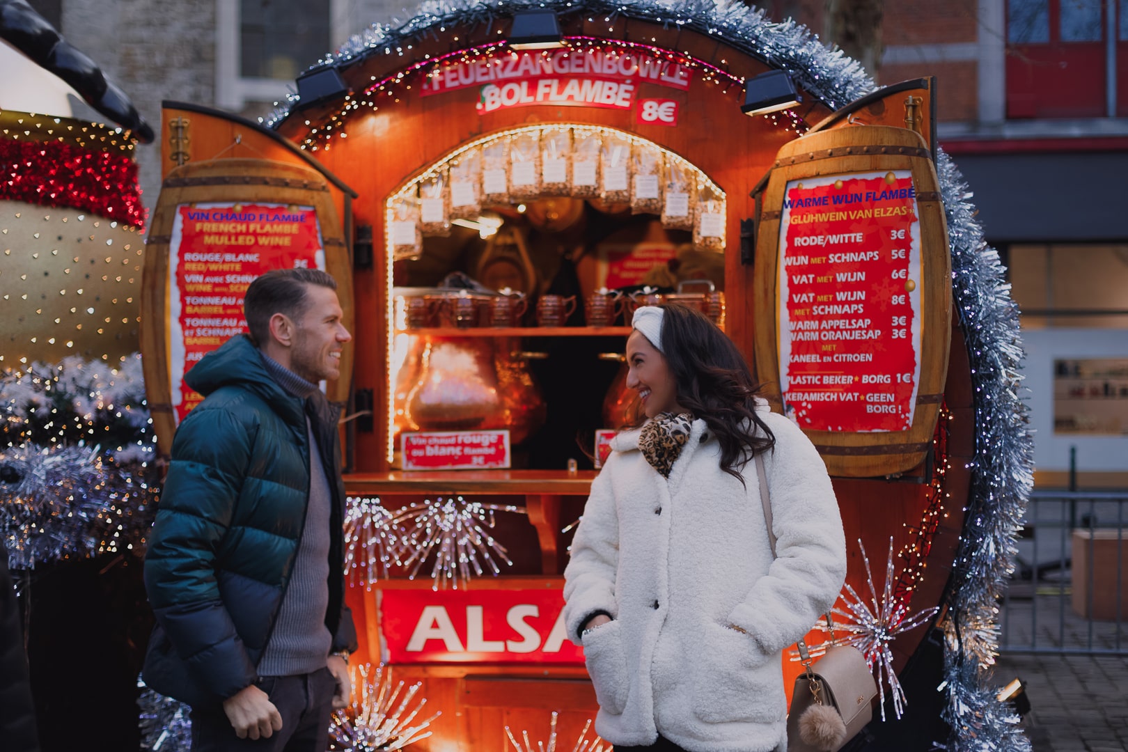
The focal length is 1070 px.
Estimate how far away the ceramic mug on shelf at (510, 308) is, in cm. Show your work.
Opposite edges: (488, 309), (526, 309)
True size: about 17.0 cm
Apparent size = 526 - 488 = 38 px
Depth = focal length * true size / apparent size = 1070 * 17.0 / 38 = 478.7 cm
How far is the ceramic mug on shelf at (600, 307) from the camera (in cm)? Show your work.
Opposite edges: (584, 309), (619, 309)
True size: about 15.7 cm
Apparent size = 619 - 584 = 35 px
Depth = focal length * true size / apparent size = 1070 * 15.7 / 35 = 480.0 cm
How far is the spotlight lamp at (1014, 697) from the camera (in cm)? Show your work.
Opposite edges: (1001, 689), (1030, 711)
True size: about 16.2 cm
Apparent size = sqrt((1030 - 1001)^2 + (711 - 689)^2) = 36 px
Depth = focal length * true size / apparent size = 1070 * 16.2 / 36 = 481.5 cm
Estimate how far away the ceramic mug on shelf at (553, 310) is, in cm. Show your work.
Opposite edges: (536, 309), (575, 309)
True size: about 17.7 cm
Apparent size = 575 - 536 = 39 px
Depth = focal length * true size / apparent size = 1070 * 17.7 / 39 = 485.6 cm
